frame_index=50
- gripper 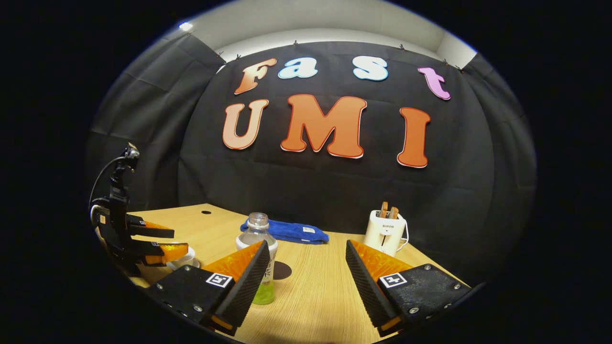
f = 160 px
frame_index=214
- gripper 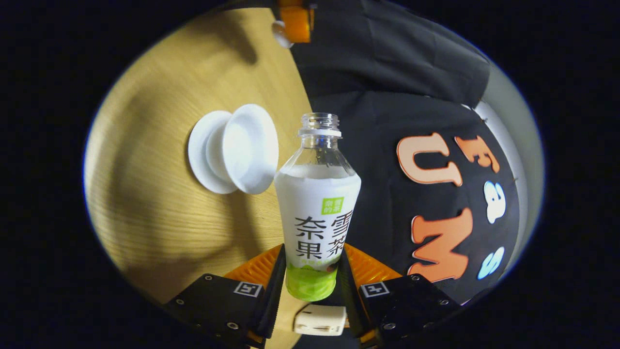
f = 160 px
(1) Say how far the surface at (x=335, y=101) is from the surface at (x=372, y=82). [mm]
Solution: Approximately 267 millimeters
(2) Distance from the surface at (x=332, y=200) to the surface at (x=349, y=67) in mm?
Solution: Approximately 832 millimeters
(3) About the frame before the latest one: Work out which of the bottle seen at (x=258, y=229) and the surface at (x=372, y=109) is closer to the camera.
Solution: The bottle seen at (x=258, y=229)
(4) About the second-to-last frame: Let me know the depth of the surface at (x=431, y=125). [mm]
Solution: Approximately 478 millimeters
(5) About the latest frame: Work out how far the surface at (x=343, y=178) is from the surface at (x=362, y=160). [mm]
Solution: Approximately 589 millimeters
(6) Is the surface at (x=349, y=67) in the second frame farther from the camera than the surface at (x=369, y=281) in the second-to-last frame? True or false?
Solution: True
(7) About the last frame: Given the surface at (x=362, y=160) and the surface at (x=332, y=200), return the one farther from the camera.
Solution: The surface at (x=362, y=160)
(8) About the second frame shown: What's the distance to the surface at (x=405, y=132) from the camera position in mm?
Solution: Approximately 637 millimeters
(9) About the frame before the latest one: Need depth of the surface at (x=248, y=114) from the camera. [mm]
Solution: Approximately 721 millimeters
